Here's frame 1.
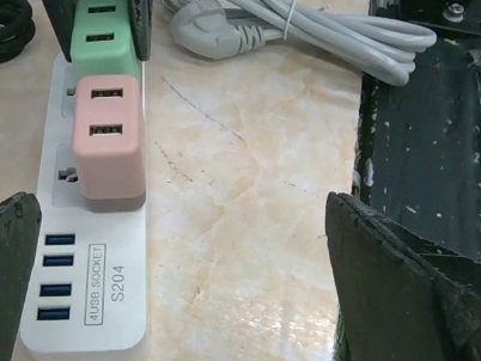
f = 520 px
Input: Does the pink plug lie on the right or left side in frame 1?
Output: left
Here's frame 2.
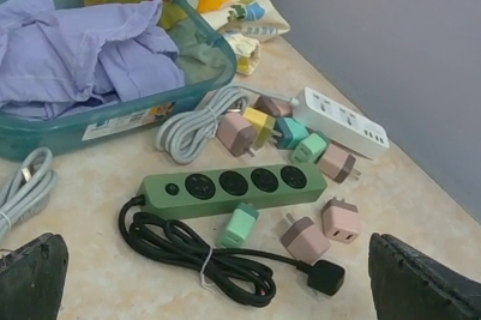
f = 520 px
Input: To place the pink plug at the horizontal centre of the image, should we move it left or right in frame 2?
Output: left
